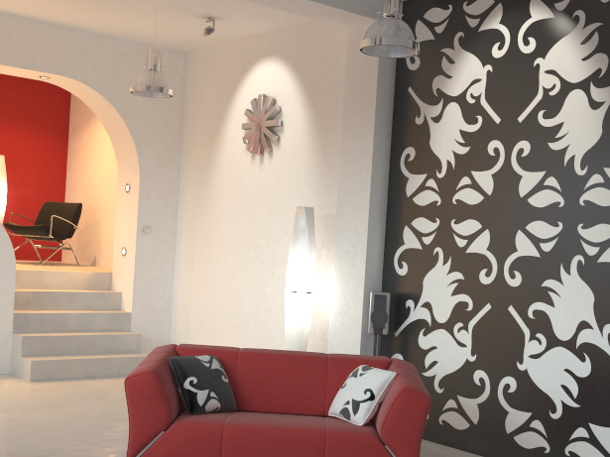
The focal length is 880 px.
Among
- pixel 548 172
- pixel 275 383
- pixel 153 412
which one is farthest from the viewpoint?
pixel 548 172

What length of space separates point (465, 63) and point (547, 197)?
1.30 m

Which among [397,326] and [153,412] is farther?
[397,326]

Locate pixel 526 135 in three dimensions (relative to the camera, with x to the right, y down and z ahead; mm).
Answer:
(1563, -658, 6234)

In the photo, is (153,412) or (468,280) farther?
(468,280)

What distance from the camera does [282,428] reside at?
5.07 meters

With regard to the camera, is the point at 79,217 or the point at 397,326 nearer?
the point at 397,326

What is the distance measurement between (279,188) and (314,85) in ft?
3.41

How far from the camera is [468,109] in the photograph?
6.66m

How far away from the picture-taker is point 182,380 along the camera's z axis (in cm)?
536

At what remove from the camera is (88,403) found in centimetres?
738

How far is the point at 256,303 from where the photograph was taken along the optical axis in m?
8.59

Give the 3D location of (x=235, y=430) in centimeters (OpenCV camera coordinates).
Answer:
(-40, 117, 504)

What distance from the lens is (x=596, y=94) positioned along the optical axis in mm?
5819

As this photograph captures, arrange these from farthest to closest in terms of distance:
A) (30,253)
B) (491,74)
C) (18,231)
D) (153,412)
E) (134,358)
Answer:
(30,253), (18,231), (134,358), (491,74), (153,412)

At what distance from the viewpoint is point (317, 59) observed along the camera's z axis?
26.5 ft

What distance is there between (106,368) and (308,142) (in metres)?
3.06

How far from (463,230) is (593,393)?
1566 millimetres

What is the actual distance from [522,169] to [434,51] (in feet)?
4.32

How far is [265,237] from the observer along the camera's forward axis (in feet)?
28.0

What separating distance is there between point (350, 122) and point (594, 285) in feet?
8.41

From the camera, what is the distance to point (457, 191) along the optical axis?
6691 millimetres

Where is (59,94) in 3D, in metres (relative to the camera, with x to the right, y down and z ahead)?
(-3.35, -1.82, 12.06)
